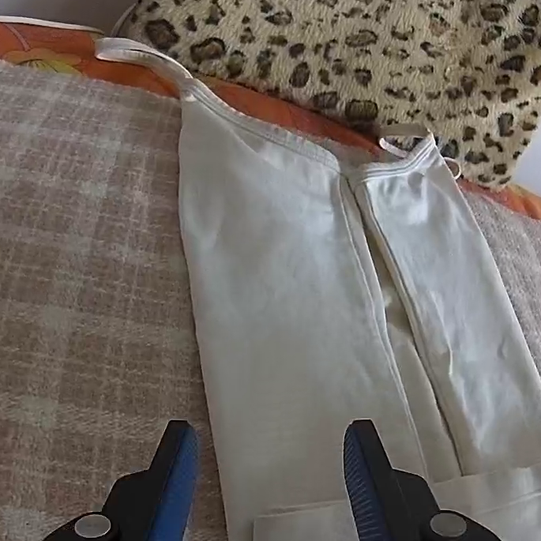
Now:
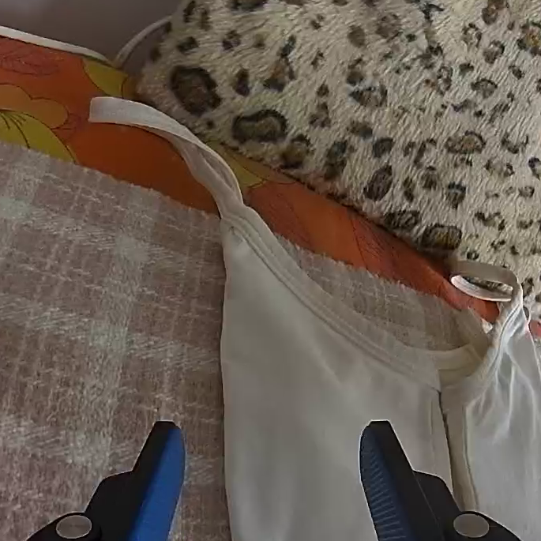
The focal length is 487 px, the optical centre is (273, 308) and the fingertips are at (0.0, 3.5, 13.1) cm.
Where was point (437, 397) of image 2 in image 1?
[345, 180]
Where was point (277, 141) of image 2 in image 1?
[221, 57]
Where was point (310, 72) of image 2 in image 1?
[235, 9]
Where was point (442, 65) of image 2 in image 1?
out of view
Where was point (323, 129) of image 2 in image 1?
[251, 44]
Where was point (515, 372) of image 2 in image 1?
[428, 183]
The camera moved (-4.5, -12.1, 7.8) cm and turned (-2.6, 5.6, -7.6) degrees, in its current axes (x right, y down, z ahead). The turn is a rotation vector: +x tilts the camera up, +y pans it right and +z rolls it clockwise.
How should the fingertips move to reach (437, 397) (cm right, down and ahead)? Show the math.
In image 1: (345, 180)
Lens distortion: small
Without the rotation = (345, 180) rotated by (2.6, -5.6, 7.6) degrees = (315, 165)
Disparity in y = 165 - 397 = -232 px
Pixels from centre = 165 - 308 = -143 px
Depth = (focal length * move down - pixels from centre * move ahead) / disparity = (487 * (-12.1) - (-143) * 7.8) / (-232) = (-5892.7 - (-1115.4)) / (-232) = -4777.3 / (-232) = 20.6 cm
Right of the camera ≈ 7.4 cm
Down from the camera ≈ 4.0 cm
Offset = (right, down, depth) - fingertips = (7.4, 4.0, 20.6) - (0.0, 3.5, 13.1) = (7.4, 0.5, 7.5) cm
Would closing now pinch that exact spot? no
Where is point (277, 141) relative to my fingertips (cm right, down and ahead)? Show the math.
In image 1: (221, 57)
Lens distortion: too large to triangulate
Estimated depth ≈ 23.1 cm
Right of the camera ≈ 0.2 cm
Down from the camera ≈ -8.2 cm
Offset = (right, down, depth) - fingertips = (0.2, -8.2, 23.1) - (0.0, 3.5, 13.1) = (0.2, -11.7, 10.0) cm
Would closing now pinch that exact spot? no
